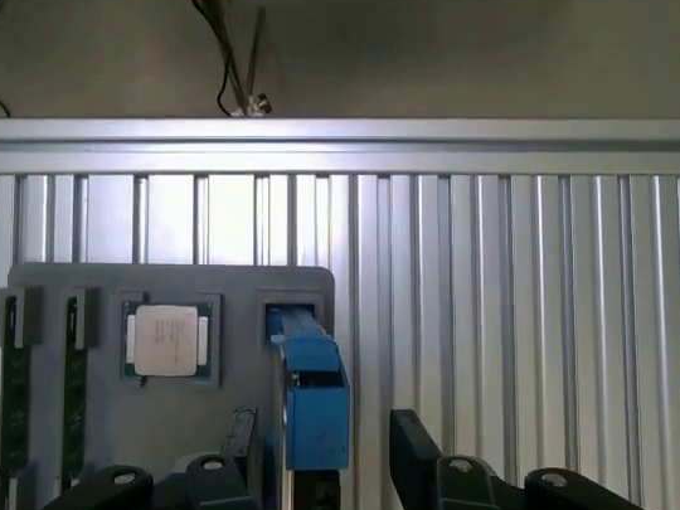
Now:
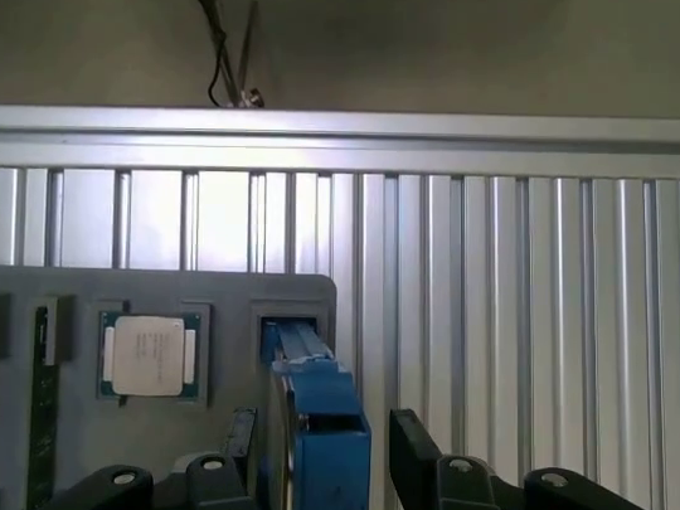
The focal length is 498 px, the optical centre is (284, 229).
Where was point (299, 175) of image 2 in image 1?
[299, 177]
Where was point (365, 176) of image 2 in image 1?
[360, 177]
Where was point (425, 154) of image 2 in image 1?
[413, 155]
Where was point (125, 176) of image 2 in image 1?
[142, 181]
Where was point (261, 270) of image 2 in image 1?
[266, 263]
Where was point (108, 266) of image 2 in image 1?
[129, 261]
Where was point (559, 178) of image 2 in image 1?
[539, 175]
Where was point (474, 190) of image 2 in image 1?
[460, 188]
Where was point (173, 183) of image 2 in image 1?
[186, 186]
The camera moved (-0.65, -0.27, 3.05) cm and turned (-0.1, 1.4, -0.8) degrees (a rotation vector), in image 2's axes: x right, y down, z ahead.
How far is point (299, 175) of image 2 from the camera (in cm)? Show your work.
Same point in image 1: (299, 177)
Lens distortion: small
With the camera's turn undone = (299, 177) rotated by (0.1, -1.4, 0.8) degrees = (288, 176)
Disparity in x = 288 − 299 = -11 px
Pixels from centre = 288 − 284 = 4 px
Depth = (focal length × move right − pixels from centre × move ahead) / disparity = (498 × (-0.65) − 4 × 3.05) / (-11) = (-323.7 − 12.2) / (-11) = -335.9 / (-11) = 30.5 cm
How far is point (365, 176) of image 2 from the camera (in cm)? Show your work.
Same point in image 1: (360, 177)
Lens distortion: small
With the camera's turn undone = (360, 177) rotated by (0.1, -1.4, 0.8) degrees = (348, 177)
Disparity in x = 348 − 365 = -17 px
Pixels from centre = 348 − 284 = 64 px
Depth = (focal length × move right − pixels from centre × move ahead) / disparity = (498 × (-0.65) − 64 × 3.05) / (-17) = (-323.7 − 195.2) / (-17) = -518.9 / (-17) = 30.5 cm
